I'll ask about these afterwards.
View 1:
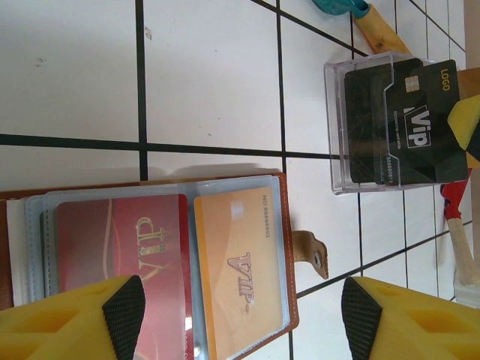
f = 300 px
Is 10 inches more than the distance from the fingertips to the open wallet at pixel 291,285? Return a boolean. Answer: true
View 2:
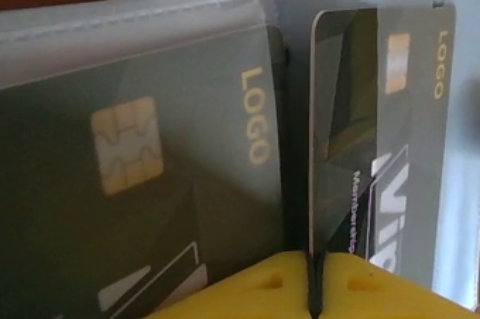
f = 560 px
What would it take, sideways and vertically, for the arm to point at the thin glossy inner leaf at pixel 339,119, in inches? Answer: right 0.1 inches, up 1.0 inches
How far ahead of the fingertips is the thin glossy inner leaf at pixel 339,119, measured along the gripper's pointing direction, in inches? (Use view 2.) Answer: roughly 0.5 inches
